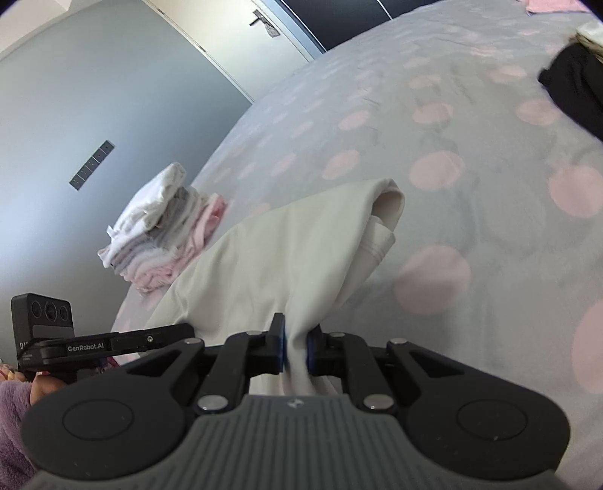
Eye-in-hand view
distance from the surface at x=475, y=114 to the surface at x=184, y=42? 2.811 m
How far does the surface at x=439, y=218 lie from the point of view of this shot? 0.266 m
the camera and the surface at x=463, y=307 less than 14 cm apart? no
